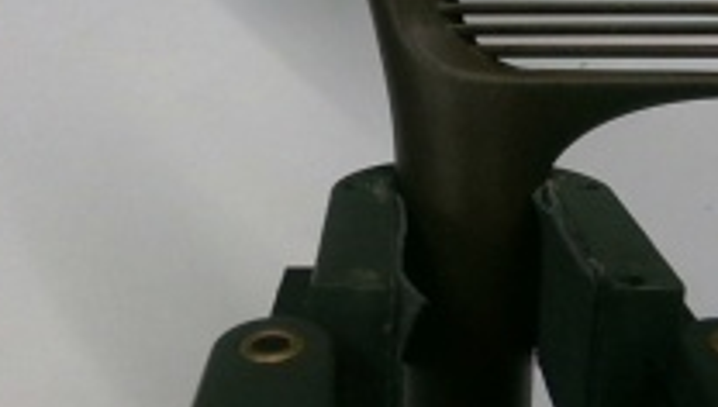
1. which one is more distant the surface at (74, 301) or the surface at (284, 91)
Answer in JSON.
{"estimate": "surface at (284, 91)"}
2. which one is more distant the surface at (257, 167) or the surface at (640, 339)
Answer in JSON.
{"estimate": "surface at (257, 167)"}
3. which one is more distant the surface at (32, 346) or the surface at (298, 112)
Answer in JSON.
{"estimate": "surface at (298, 112)"}
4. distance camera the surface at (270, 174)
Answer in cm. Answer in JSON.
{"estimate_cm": 22.9}
